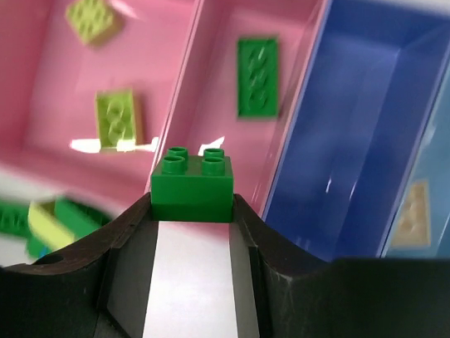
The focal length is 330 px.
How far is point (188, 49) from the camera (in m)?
0.20
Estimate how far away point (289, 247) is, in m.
0.09
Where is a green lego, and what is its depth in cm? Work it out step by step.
Position in the image: (192, 187)
Edges: (151, 183), (232, 186)
Size in the image = √((232 − 151)² + (186 − 183)²) = 81 px
Real size ≈ 3.2 cm
Distance = focal length × real size / size in the image = 330 × 3.2 / 81 = 13.0 cm
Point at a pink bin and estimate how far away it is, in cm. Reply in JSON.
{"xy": [27, 115], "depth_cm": 29.3}
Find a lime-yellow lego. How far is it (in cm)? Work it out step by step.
Position in the image: (90, 16)
Edges: (75, 33), (110, 5)
Size in the image = √((110 − 75)² + (33 − 5)²) = 45 px
Real size ≈ 3.6 cm
Distance = focal length × real size / size in the image = 330 × 3.6 / 45 = 26.4 cm
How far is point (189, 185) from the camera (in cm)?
12.6
